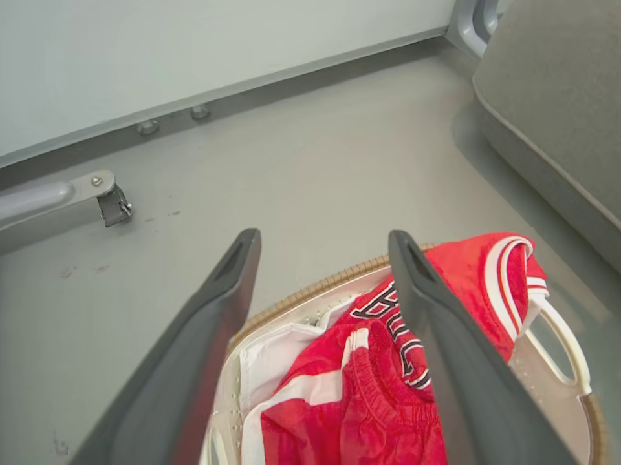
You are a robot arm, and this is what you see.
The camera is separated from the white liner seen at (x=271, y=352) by 31 centimetres.
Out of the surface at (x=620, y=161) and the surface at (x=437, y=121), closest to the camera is the surface at (x=620, y=161).
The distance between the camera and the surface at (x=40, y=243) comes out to 50 centimetres.
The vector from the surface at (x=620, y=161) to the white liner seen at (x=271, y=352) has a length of 43 centimetres.
